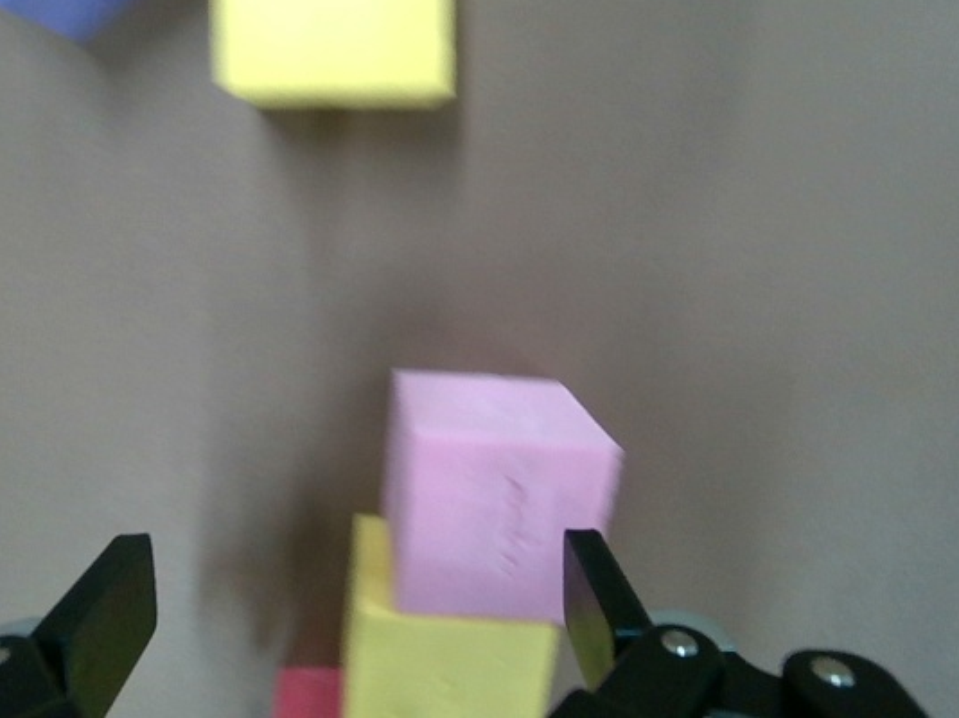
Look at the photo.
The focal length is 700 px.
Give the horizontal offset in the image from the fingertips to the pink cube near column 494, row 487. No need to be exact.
4 cm to the right.
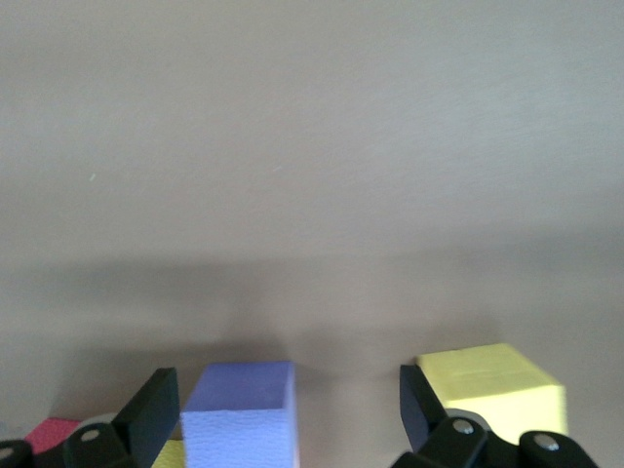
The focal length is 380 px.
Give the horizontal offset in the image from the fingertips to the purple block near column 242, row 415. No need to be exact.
3 cm to the left.
